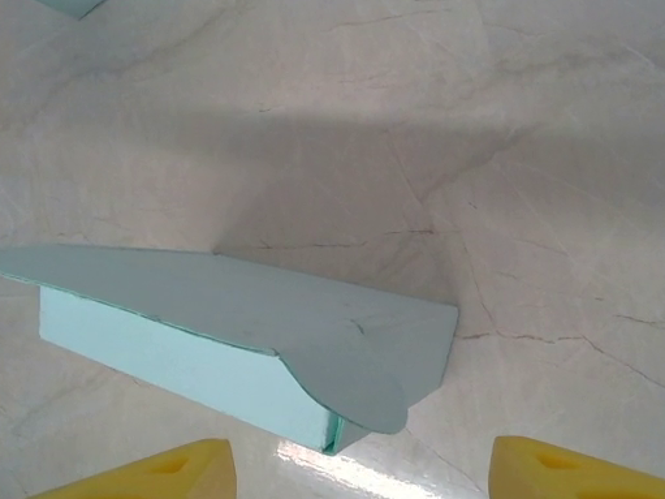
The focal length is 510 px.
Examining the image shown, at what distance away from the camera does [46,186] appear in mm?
399

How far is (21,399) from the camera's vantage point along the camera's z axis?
393mm

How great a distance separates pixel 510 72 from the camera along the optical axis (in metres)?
0.236

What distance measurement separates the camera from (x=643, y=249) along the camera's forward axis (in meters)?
0.203

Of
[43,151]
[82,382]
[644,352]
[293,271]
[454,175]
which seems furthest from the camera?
[43,151]

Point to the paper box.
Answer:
(241, 335)

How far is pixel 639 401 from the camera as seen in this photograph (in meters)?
0.198

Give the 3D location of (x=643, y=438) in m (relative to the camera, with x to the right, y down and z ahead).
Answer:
(0.125, 0.076, 0.196)

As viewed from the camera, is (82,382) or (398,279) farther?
(82,382)

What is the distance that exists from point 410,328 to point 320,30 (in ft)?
0.613

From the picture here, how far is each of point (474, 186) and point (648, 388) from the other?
0.369 ft

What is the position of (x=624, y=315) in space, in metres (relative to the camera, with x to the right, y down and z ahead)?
(0.120, 0.027, 0.204)

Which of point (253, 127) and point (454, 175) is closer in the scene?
point (454, 175)

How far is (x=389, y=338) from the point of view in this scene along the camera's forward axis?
0.170m

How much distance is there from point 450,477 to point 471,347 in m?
0.062

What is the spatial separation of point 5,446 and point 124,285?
318 mm

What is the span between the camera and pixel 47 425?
37.5 centimetres

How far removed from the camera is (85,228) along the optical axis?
14.68 inches
